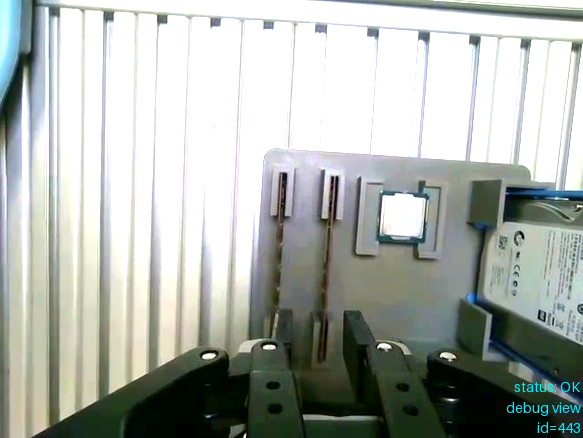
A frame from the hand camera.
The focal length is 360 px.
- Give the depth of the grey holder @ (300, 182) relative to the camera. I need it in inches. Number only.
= 10.6
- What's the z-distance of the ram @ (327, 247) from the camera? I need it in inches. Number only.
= 10.7
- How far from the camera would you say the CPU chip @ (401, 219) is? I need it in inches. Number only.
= 10.4
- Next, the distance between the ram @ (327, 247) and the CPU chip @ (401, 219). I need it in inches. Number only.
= 2.3
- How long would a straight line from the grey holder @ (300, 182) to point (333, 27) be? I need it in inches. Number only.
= 4.7
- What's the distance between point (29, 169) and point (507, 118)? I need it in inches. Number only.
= 14.6
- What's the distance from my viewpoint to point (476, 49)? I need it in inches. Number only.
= 10.8
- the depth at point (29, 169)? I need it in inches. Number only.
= 10.8
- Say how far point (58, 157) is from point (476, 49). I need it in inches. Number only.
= 13.0
